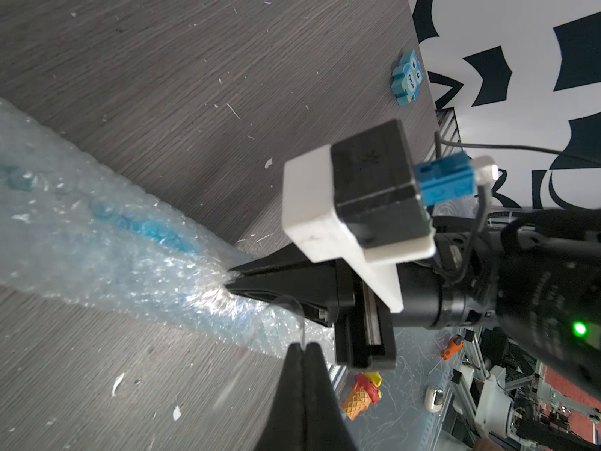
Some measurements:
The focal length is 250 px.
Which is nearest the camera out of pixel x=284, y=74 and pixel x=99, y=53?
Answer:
pixel x=99, y=53
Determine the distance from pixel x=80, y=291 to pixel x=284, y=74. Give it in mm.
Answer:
245
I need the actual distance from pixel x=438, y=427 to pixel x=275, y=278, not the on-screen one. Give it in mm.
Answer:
772
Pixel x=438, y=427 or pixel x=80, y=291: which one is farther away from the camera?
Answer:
pixel x=438, y=427
